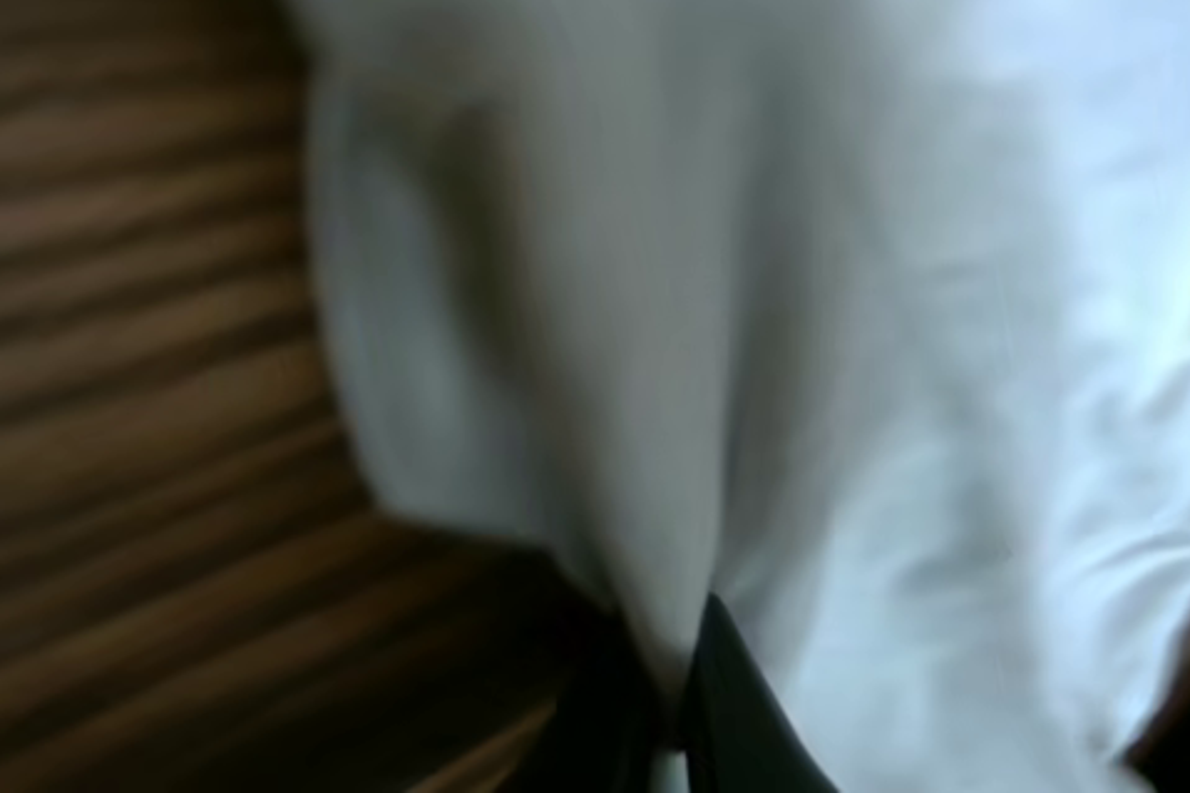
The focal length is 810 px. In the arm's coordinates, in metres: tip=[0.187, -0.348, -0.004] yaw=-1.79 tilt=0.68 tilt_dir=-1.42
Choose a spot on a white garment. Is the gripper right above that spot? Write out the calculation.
White garment: at (860, 396)
Spot straight below the gripper: (620, 596)
Gap right in the picture ≈ 0.038 m
Gap up in the picture ≈ 0.022 m
Picture right, in the arm's axes = (cos(yaw), sin(yaw)) = (cos(-1.79), sin(-1.79)) = (-0.217, -0.976)
Picture up, in the arm's axes = (-sin(yaw), cos(yaw)) = (0.976, -0.217)
Move = gap right × picture right + gap up × picture up = 0.038 × (-0.217, -0.976) + 0.022 × (0.976, -0.217) = (0.013, -0.042) m
Target = tip + move = (0.187, -0.348) + (0.013, -0.042) = (0.200, -0.390) m
Length of the move = √(0.013² + (-0.042)²) = 0.044 m
Lined up (within 0.02 m)? 0.044 ≥ 0.02, so no
